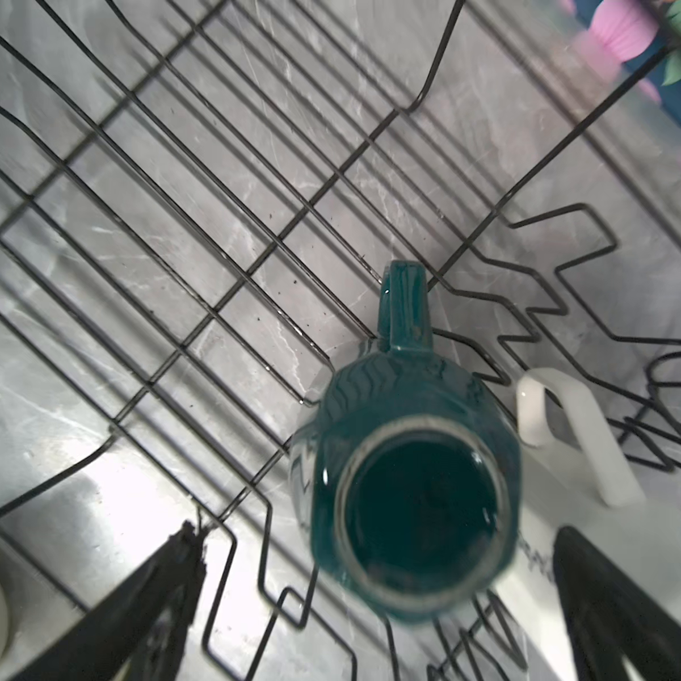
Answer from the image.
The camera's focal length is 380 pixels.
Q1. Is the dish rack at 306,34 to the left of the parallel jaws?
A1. Yep.

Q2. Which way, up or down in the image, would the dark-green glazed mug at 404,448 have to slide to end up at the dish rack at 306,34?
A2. Up.

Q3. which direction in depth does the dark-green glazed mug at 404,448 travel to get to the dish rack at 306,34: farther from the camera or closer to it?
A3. Farther.

